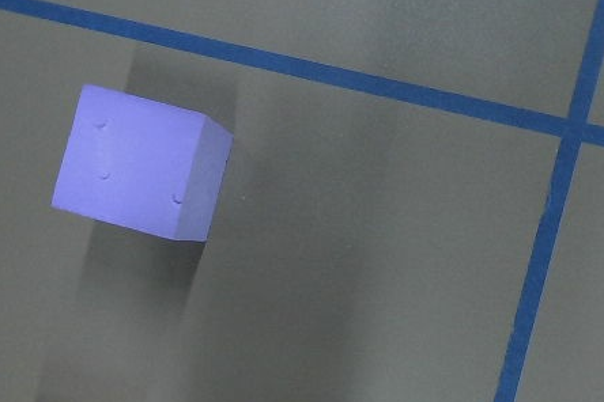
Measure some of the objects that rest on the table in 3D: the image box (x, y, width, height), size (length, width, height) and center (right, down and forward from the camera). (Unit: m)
purple cube: [52, 86, 181, 156], [0.064, 0.059, 0.061], [-0.075, -0.016, 0.318] m

